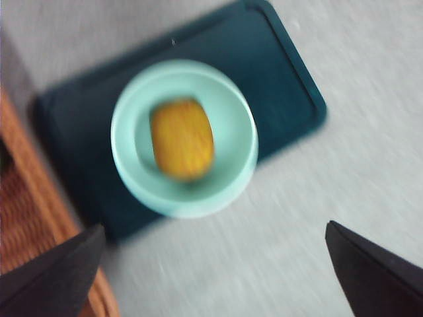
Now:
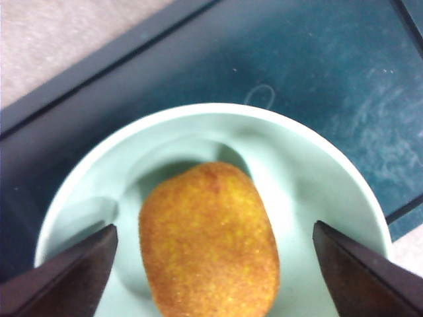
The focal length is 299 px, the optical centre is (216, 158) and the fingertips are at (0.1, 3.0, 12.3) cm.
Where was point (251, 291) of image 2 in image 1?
[201, 152]
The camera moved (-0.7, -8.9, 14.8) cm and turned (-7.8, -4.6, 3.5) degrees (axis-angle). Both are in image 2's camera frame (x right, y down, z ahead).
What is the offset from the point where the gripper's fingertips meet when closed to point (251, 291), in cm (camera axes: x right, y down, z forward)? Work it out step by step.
Same point in image 1: (201, 152)
Lens distortion: small
Without the rotation = (201, 152) rotated by (7.8, 4.6, -3.5) degrees = (223, 111)
Parallax in y = 111 - 291 = -180 px
Pixels from centre = 111 - 158 = -47 px
Depth = (focal length * move down - pixels from centre * move ahead) / parallax = (299 * (-8.9) - (-47) * 14.8) / (-180) = (-2661.1 - (-695.6)) / (-180) = -1965.5 / (-180) = 10.9 cm
Right of the camera = (x - centre x) * depth / focal length = (251 - 216) * 10.9 / 299 = 1.3 cm
Down from the camera = (y - centre y) * depth / focal length = (291 - 158) * 10.9 / 299 = 4.8 cm
From the fingertips = (right, down, depth) - fingertips = (1.3, 4.8, 10.9) - (0.1, 3.0, 12.3) = (1.2, 1.8, -1.4) cm
Between the fingers? maybe
